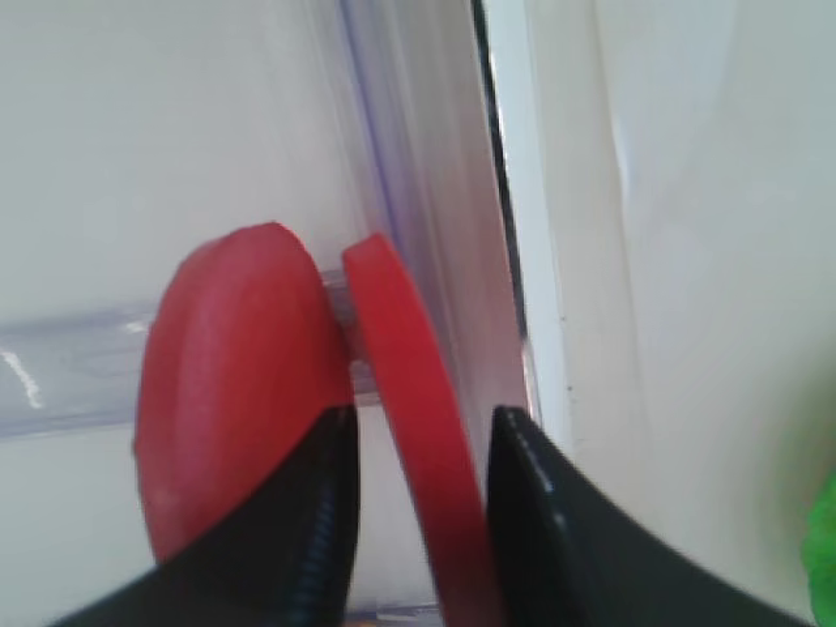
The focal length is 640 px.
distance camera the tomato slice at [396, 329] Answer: 3.5 inches
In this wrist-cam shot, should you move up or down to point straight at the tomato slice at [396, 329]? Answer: Up
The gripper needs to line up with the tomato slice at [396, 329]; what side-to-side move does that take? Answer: 0.2 inches to the left
